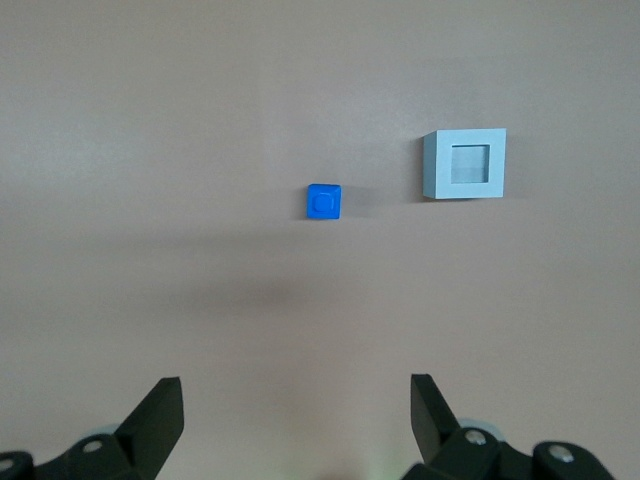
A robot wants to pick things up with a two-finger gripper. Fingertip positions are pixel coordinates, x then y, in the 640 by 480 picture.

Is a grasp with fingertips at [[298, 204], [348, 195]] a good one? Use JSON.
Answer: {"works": true}

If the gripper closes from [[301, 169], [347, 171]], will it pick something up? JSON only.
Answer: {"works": false, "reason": "misses"}

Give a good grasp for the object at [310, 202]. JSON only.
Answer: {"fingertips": [[301, 201], [346, 201]]}

